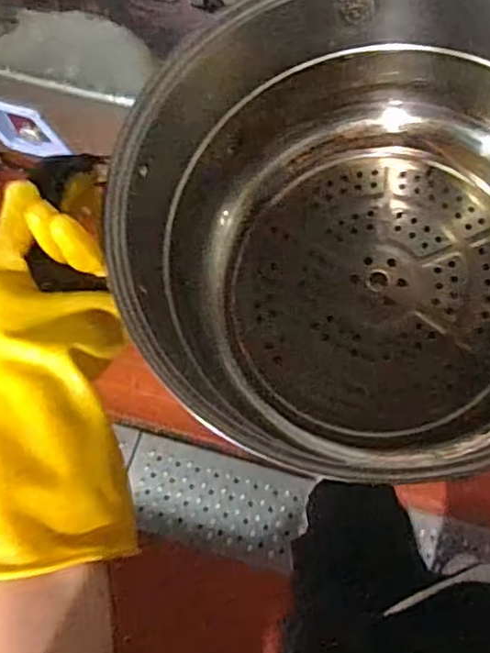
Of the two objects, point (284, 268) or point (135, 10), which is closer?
point (284, 268)

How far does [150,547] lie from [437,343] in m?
1.09

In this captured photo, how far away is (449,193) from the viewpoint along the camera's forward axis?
2.036 feet

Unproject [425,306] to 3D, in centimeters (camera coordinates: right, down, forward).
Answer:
(17.8, -2.0, 59.4)

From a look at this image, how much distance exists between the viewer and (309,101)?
646 millimetres

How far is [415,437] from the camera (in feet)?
1.86

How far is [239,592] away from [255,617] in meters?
0.06

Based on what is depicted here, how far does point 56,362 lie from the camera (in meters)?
0.41

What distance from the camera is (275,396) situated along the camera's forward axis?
61.0cm

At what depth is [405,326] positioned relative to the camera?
596 mm

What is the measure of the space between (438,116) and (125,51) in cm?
46.5

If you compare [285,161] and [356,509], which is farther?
[356,509]

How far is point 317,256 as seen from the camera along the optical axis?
2.066ft

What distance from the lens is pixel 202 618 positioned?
4.876ft

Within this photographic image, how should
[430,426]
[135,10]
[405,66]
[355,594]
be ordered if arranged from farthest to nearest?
[135,10]
[355,594]
[405,66]
[430,426]

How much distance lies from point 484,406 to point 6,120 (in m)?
0.92

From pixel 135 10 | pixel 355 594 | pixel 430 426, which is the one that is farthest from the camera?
pixel 135 10

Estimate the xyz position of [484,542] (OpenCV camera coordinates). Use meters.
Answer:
(0.522, 0.465, 1.348)

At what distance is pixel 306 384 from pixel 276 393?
0.03 metres

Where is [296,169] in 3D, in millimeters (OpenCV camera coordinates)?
(59, -175, 676)

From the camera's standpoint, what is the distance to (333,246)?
24.79 inches

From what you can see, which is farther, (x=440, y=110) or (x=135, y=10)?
(x=135, y=10)

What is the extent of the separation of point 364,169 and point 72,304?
0.36m
